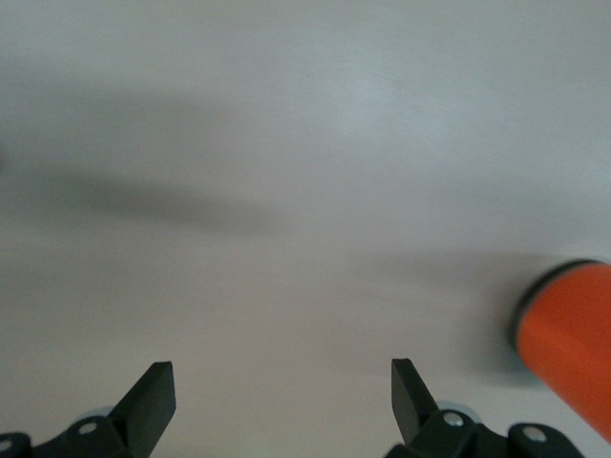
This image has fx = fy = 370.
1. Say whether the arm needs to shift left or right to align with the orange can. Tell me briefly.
Right, judging by the image.
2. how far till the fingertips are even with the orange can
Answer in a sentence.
I'd say 25.4 centimetres.
